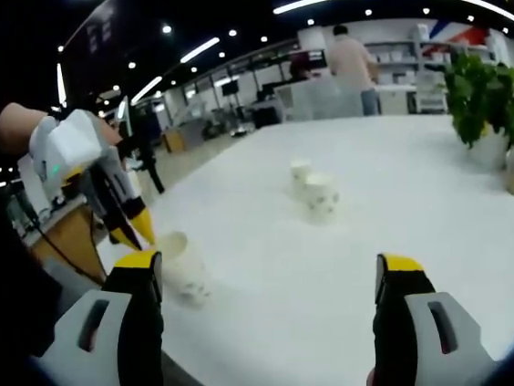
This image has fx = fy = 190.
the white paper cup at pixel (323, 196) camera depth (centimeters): 31.3
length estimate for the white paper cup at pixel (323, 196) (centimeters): 8.8
